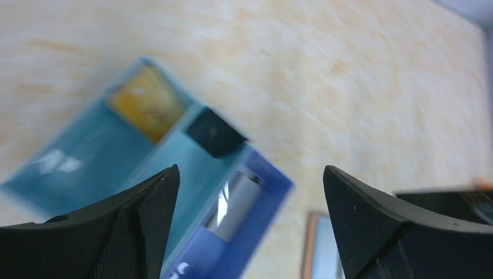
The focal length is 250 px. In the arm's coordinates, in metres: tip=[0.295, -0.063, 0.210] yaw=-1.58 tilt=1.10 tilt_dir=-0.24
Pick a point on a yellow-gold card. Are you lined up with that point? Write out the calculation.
Yellow-gold card: pixel (144, 102)
Spot straight below the gripper: (187, 179)
Offset right in the image ~ -0.060 m
Offset up in the image ~ 0.077 m
Image right, in the arm's axes = (cos(yaw), sin(yaw)) = (cos(-1.58), sin(-1.58)) = (-0.009, -1.000)
Image up, in the arm's axes = (-sin(yaw), cos(yaw)) = (1.000, -0.009)
Move = offset right * image right + offset up * image up = -0.060 * (-0.009, -1.000) + 0.077 * (1.000, -0.009) = (0.078, 0.059) m
New position = tip + move = (0.295, -0.063) + (0.078, 0.059) = (0.373, -0.004) m
Length of the move = sqrt(0.078**2 + 0.059**2) = 0.098 m
Lined up (within 0.02 m)? 0.098 >= 0.02, so no
